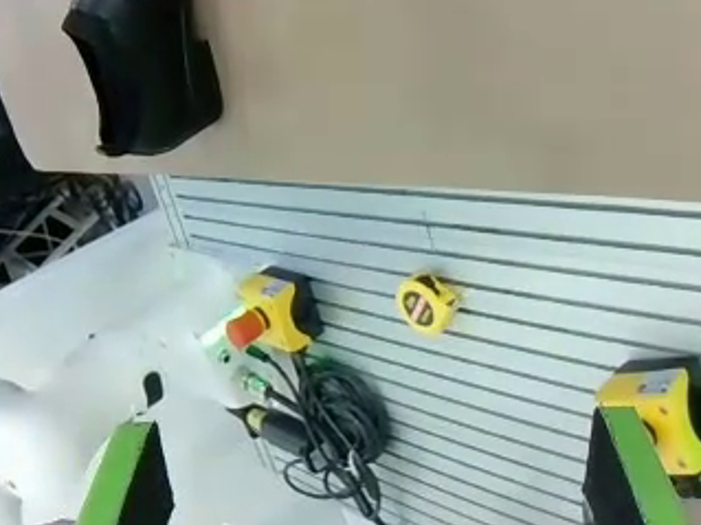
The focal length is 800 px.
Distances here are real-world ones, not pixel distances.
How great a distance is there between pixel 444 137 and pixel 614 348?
0.28 metres

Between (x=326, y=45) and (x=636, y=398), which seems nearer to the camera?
(x=326, y=45)

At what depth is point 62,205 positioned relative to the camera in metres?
3.60

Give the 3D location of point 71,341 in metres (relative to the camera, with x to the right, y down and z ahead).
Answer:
(-0.749, 0.220, 2.055)

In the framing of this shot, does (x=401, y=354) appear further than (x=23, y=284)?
No

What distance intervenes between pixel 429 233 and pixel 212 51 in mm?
268

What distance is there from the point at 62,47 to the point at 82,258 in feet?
4.71

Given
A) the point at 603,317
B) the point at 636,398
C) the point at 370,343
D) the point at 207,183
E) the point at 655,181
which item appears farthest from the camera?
the point at 207,183

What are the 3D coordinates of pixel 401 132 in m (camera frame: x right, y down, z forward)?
(0.032, -0.082, 0.500)

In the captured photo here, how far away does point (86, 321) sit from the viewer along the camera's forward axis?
207.9 cm

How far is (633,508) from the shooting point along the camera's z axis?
0.364ft

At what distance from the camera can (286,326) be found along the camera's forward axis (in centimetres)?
91.8

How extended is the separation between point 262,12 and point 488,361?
0.41m

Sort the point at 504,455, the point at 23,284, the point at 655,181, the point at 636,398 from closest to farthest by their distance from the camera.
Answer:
1. the point at 655,181
2. the point at 636,398
3. the point at 504,455
4. the point at 23,284

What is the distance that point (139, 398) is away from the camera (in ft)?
3.15

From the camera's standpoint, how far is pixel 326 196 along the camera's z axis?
831 millimetres

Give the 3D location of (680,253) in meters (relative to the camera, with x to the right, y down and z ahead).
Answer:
(0.241, -0.004, 0.551)

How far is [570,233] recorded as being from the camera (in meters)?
0.62

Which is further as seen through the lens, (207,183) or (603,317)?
(207,183)

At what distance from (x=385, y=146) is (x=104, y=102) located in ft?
0.73

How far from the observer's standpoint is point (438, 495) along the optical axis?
96.3cm

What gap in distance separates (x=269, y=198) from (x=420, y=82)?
466 mm

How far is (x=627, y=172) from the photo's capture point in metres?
0.39
